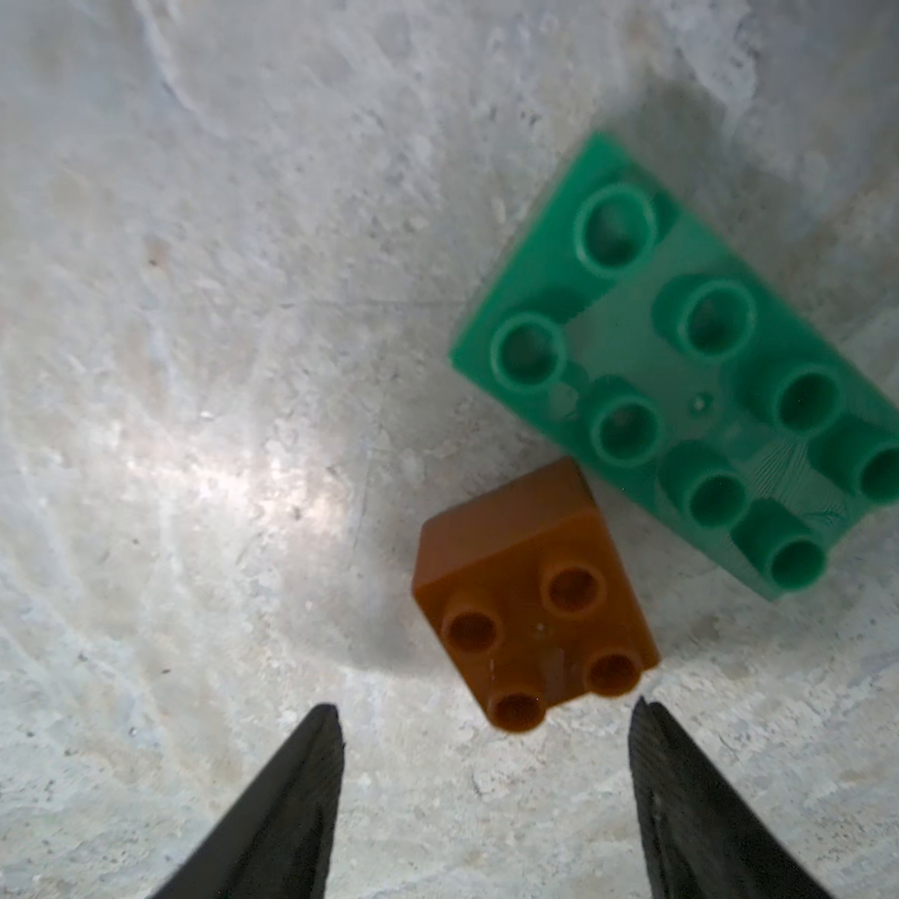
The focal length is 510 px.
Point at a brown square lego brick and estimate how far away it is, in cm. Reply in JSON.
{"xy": [524, 597], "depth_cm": 7.7}
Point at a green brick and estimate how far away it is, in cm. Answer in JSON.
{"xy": [629, 338], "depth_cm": 6.5}
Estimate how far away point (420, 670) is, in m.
0.11
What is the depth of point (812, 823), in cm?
13.1
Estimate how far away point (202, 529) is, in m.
0.10
